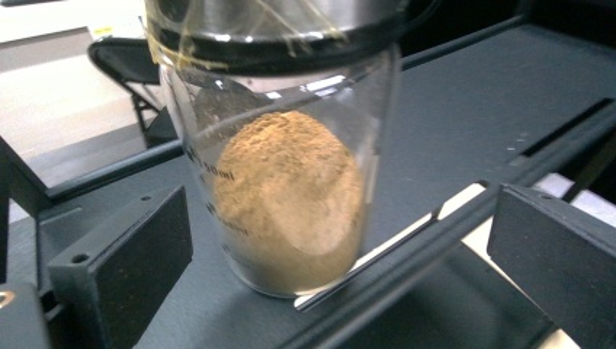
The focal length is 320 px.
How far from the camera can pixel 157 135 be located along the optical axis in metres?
1.71

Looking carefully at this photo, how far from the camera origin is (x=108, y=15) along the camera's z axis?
1.74 meters

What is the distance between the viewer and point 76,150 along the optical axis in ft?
6.52

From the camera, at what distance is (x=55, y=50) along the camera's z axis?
1748mm

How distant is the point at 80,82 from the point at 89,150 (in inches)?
16.44

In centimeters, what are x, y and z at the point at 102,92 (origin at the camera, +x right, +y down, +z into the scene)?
(-130.3, -52.2, 198.2)

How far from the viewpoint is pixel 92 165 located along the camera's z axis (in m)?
1.91

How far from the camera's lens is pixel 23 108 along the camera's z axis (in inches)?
72.38

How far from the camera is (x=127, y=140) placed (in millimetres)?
2047

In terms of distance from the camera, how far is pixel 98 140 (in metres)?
2.05

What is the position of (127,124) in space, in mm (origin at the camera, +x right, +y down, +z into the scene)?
(-1257, -351, 2177)
